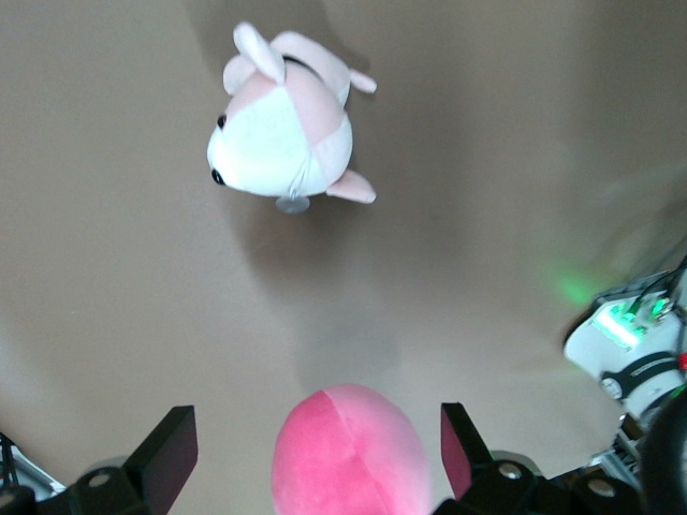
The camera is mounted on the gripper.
[request] Measured only along the gripper's pointing direction, how far away from the fingertips is the toy @ column 282, row 136 (centimeters)? Return JSON.
[reply] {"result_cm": 14.3}
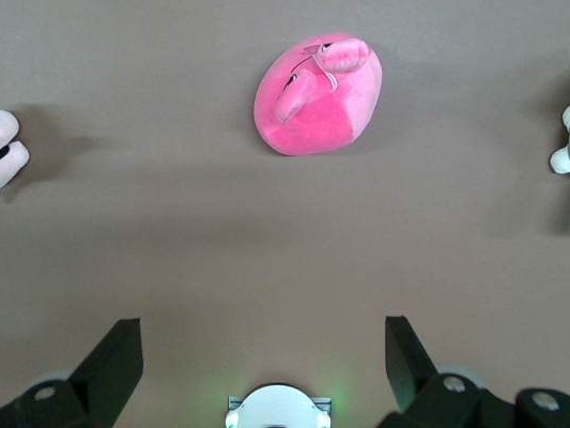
[request] Measured only along the gripper's pointing direction, how far away from the fingertips is the toy @ column 318, row 93 (centimeters)? Return JSON.
[reply] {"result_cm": 33.2}
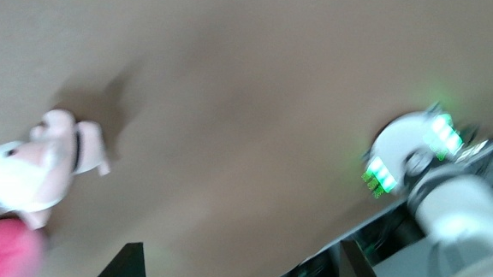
[request] Measured only along the gripper's pointing direction, how far away from the fingertips is the toy @ column 31, row 174 (centimeters)? Return JSON.
[reply] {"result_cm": 29.8}
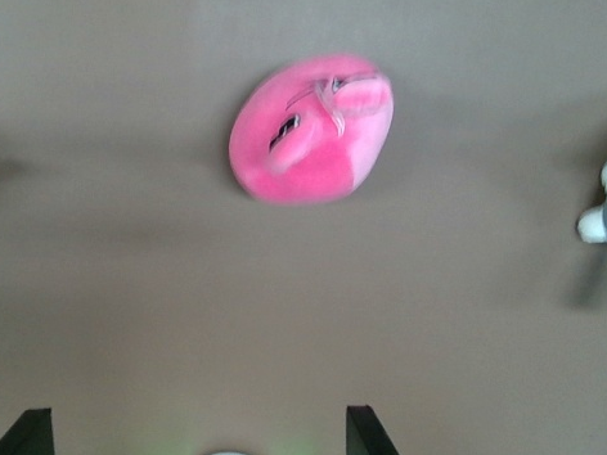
[request] Measured only along the gripper's pointing direction, how far away from the fingertips is the toy @ column 309, row 134 (centimeters)? Return JSON.
[reply] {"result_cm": 29.0}
